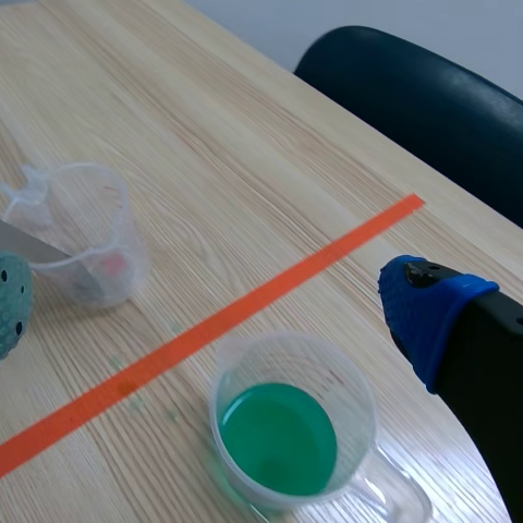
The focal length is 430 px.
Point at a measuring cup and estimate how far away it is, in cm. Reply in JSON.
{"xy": [72, 207], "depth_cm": 35.0}
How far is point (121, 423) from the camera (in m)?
0.297
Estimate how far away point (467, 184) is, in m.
0.534
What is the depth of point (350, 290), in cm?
39.5
